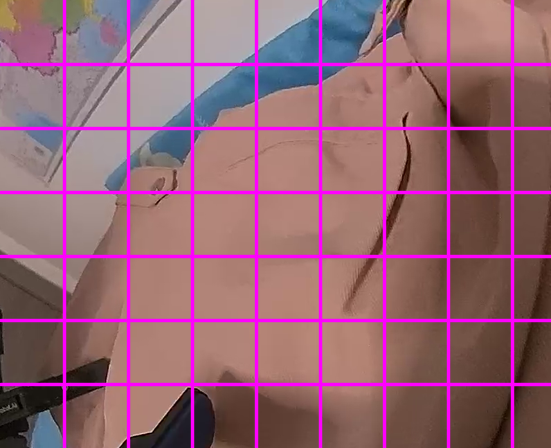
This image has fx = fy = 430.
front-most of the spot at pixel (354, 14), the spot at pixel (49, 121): the spot at pixel (354, 14)
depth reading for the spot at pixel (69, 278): 1.407 m
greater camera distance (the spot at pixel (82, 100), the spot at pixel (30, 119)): the spot at pixel (30, 119)
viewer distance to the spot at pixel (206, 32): 0.389 m
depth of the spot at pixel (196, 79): 0.451 m
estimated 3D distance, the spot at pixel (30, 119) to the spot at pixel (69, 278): 0.914 m
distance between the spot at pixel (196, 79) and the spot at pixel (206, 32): 0.070 m
